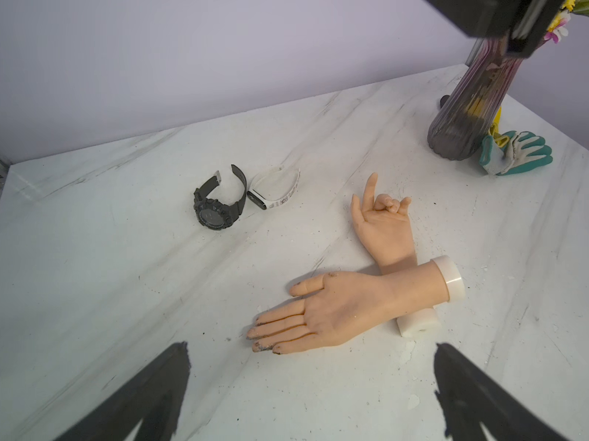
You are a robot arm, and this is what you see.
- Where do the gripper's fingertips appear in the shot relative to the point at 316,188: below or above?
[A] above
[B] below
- B
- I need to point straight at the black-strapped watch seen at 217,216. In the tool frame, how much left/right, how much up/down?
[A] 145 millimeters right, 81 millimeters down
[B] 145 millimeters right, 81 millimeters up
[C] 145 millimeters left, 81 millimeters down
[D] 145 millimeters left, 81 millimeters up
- C
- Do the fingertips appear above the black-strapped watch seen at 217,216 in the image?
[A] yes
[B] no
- B
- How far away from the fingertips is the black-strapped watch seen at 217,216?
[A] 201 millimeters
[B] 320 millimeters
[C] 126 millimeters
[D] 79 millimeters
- B
